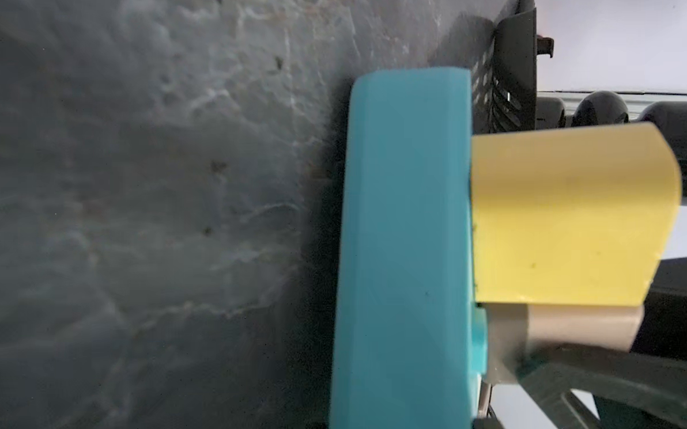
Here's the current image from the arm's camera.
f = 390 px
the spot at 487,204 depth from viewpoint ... 8.5 cm.
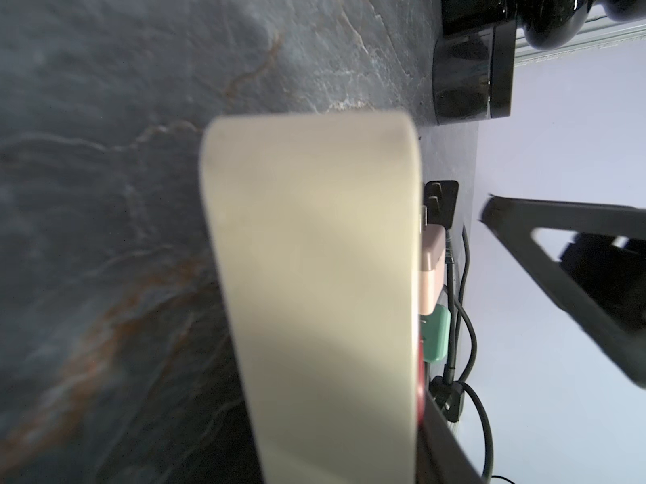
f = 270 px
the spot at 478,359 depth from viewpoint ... 56.4 cm.
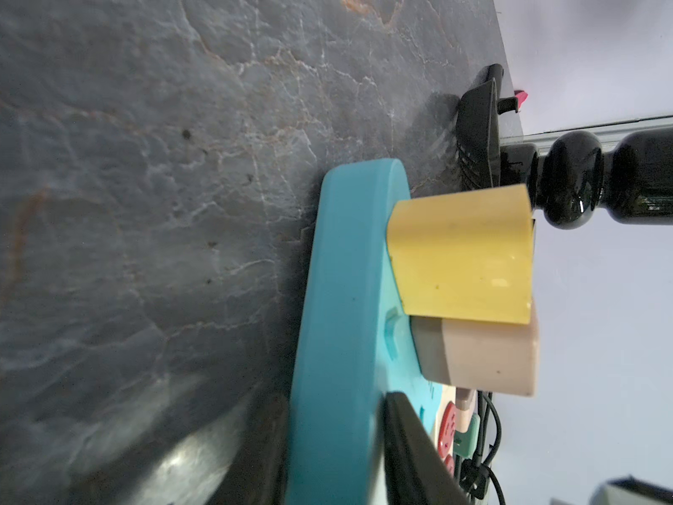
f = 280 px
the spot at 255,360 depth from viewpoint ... 10.3 cm.
